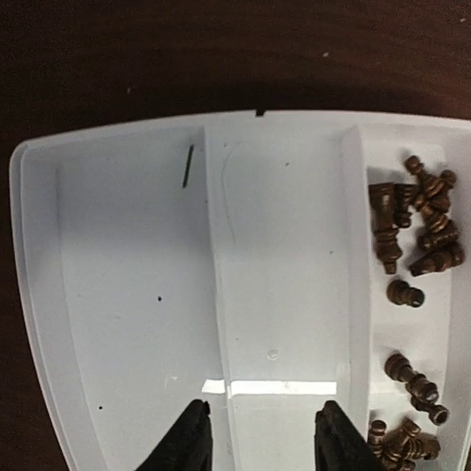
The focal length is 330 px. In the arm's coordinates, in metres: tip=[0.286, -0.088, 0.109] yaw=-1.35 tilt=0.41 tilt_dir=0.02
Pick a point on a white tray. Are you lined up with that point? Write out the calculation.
White tray: at (228, 289)
Spot straight below the gripper: (248, 330)
Error right in the picture ≈ -0.012 m
Error up in the picture ≈ 0.025 m
Picture right, in the arm's axes = (cos(yaw), sin(yaw)) = (cos(-1.35), sin(-1.35)) = (0.219, -0.976)
Picture up, in the arm's axes = (-sin(yaw), cos(yaw)) = (0.976, 0.219)
Move = error right · picture right + error up · picture up = -0.012 · (0.219, -0.976) + 0.025 · (0.976, 0.219) = (0.022, 0.017) m
Goal = tip + move = (0.286, -0.088) + (0.022, 0.017) = (0.308, -0.071) m
Distance to move = √(0.022² + 0.017²) = 0.028 m
Lined up (within 0.02 m)? 0.028 ≥ 0.02, so no
